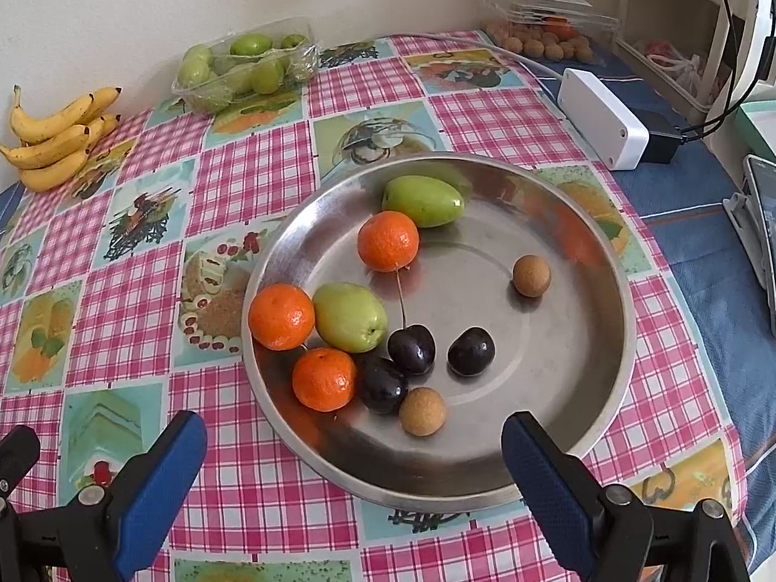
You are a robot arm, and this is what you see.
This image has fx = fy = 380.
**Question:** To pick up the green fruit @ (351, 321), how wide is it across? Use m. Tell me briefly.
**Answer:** For the green fruit @ (351, 321), the width is 0.040 metres.

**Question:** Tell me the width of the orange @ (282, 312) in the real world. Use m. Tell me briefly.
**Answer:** The orange @ (282, 312) measures 0.036 metres across.

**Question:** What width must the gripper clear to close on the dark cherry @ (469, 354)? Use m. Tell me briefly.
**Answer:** To fit around the dark cherry @ (469, 354), the fingers should spread 0.029 metres.

